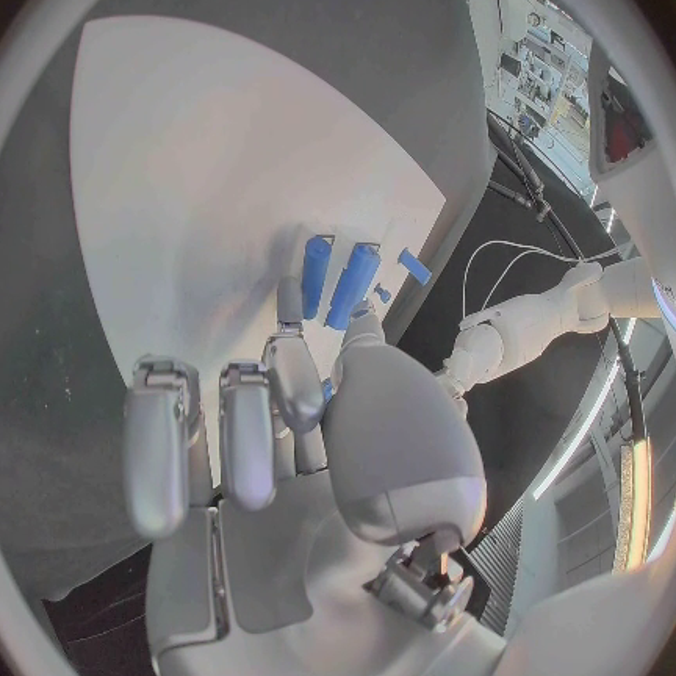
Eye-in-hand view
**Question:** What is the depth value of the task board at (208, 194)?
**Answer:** 7.1 cm

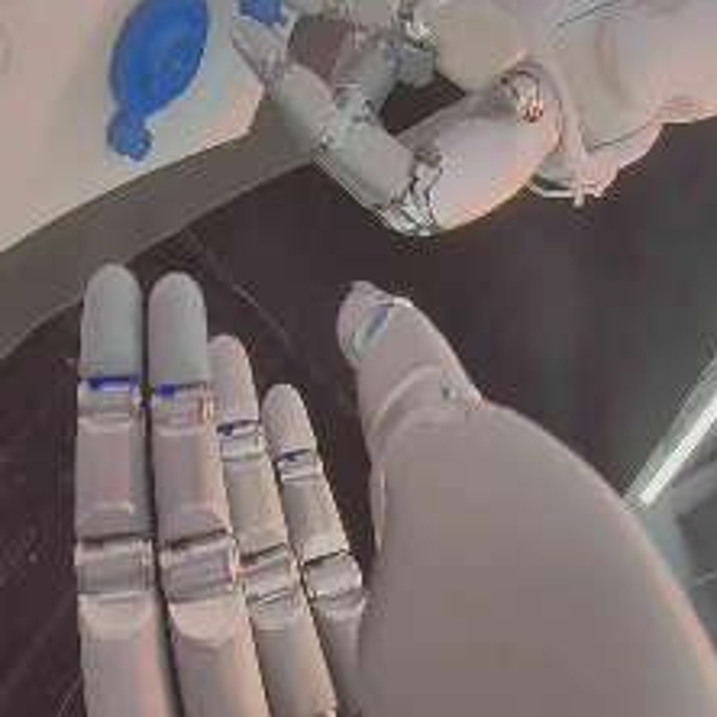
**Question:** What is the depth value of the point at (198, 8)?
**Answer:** 20.6 cm

